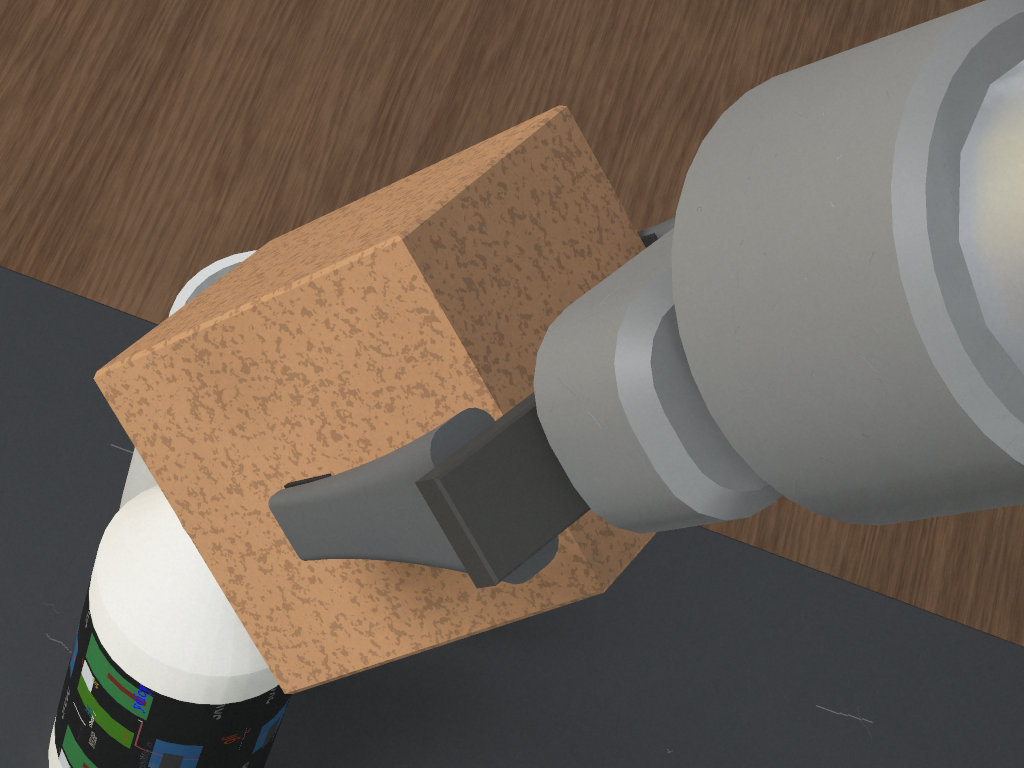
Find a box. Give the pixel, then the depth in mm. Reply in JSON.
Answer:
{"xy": [368, 381], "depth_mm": 466}

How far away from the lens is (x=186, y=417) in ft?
1.603

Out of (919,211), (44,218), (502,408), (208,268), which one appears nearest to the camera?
(919,211)

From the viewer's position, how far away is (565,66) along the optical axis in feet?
7.124

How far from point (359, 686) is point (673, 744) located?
10.0 centimetres

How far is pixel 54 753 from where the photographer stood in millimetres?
803

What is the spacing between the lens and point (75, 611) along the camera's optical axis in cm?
84.4

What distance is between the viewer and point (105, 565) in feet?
2.397

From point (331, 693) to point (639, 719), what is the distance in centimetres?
9.7

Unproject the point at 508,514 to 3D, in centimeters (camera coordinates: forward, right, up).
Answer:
(40.3, -0.1, -1.9)

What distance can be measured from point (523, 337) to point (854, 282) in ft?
0.384

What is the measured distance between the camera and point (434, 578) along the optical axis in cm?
47.8

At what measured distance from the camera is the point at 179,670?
2.370 feet

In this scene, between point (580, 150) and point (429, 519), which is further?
point (580, 150)

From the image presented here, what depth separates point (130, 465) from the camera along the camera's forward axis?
855 millimetres

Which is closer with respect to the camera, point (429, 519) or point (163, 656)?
point (429, 519)

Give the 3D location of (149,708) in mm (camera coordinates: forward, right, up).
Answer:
(740, -95, -85)

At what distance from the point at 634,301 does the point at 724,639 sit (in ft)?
1.698
